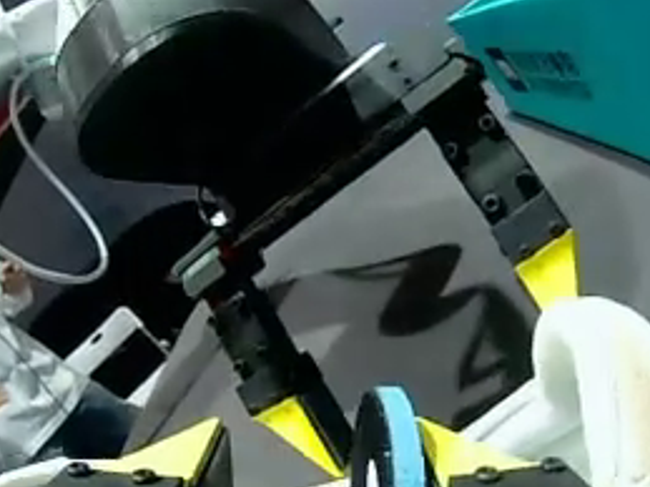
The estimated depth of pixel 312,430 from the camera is 18.2 centimetres.
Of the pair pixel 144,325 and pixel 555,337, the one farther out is pixel 144,325.
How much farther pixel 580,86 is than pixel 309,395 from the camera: 16.2 centimetres.
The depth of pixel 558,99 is 41.9 centimetres.
